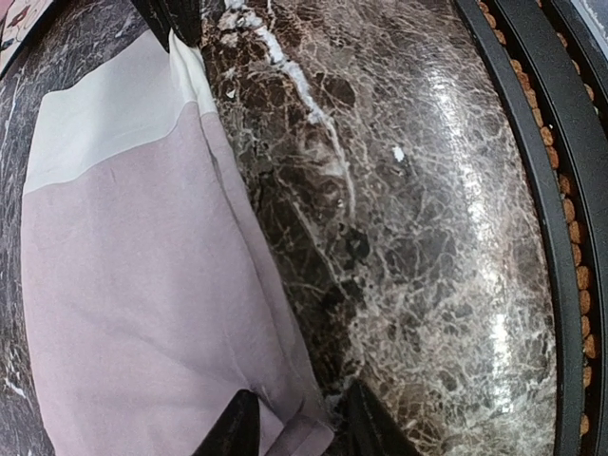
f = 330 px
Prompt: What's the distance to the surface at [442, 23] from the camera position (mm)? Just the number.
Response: 101

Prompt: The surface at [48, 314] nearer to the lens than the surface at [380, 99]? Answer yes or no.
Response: no

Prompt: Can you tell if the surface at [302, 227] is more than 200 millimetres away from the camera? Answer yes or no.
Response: no

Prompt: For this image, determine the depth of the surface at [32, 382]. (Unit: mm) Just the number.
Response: 151

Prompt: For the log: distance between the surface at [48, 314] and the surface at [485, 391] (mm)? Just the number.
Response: 196

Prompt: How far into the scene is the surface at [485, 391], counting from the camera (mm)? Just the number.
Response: 83

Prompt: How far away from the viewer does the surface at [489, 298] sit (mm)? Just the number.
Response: 87

